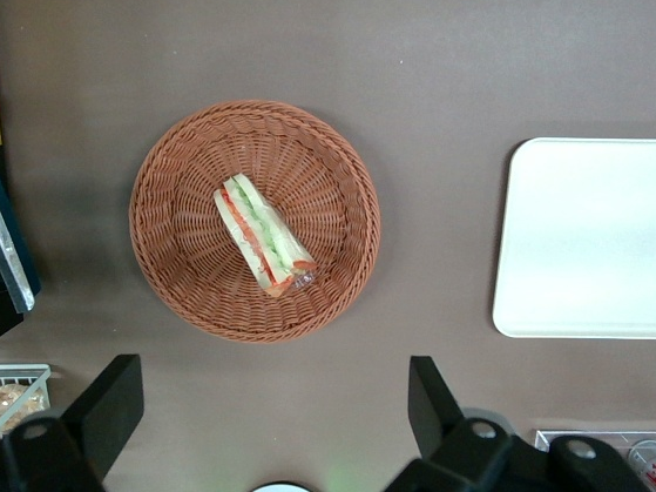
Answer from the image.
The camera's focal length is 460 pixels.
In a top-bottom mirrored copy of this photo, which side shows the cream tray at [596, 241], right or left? Right.
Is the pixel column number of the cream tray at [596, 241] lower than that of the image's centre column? No.
